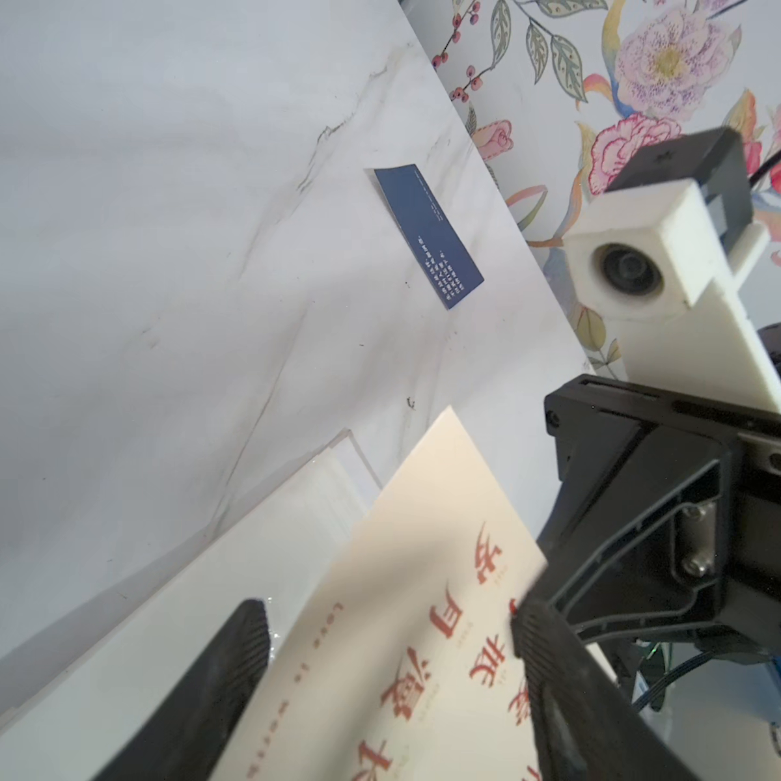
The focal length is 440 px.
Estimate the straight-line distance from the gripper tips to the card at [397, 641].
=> 0.003 metres
